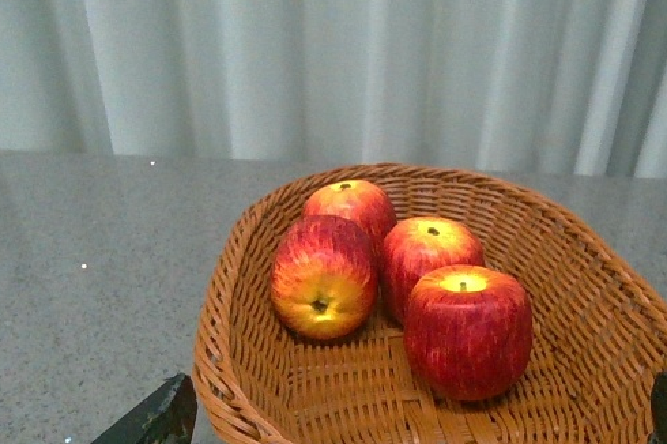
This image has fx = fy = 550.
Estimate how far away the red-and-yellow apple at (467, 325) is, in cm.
28.5
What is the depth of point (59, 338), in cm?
34.4
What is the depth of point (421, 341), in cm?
27.6
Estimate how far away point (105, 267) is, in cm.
42.8
